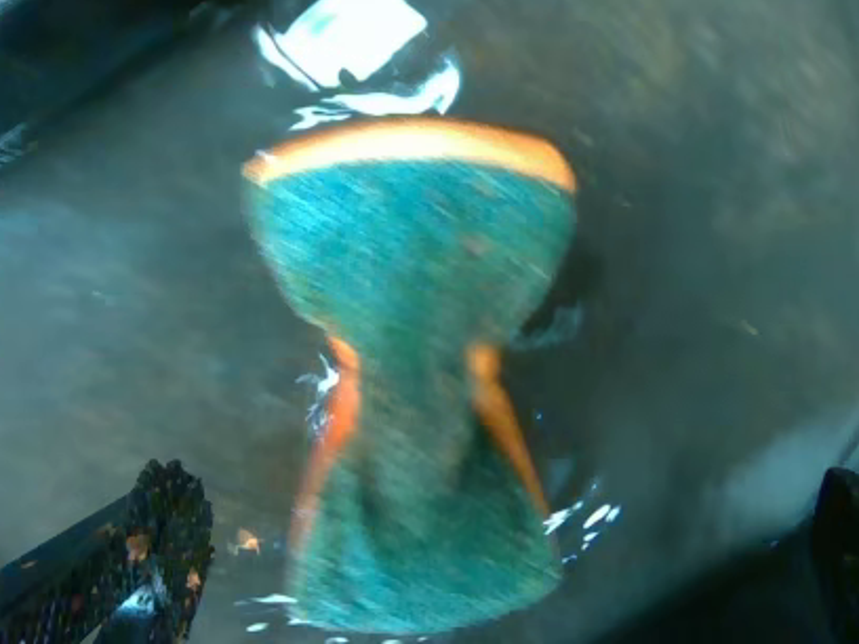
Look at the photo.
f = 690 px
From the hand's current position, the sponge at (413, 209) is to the left.
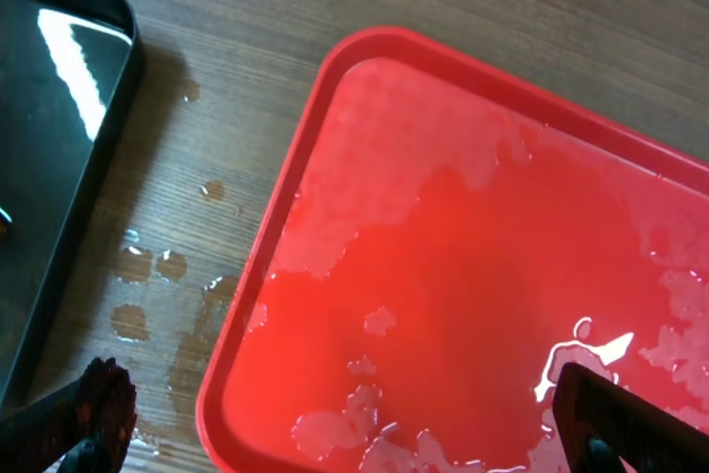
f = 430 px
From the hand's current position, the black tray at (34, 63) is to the left.
